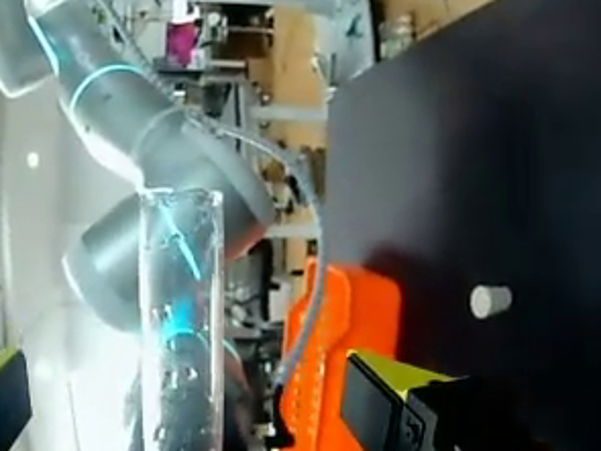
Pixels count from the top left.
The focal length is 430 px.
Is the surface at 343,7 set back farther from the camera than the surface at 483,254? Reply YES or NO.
YES
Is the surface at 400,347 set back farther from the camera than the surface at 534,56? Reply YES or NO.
YES
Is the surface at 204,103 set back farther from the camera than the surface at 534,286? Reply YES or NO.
YES
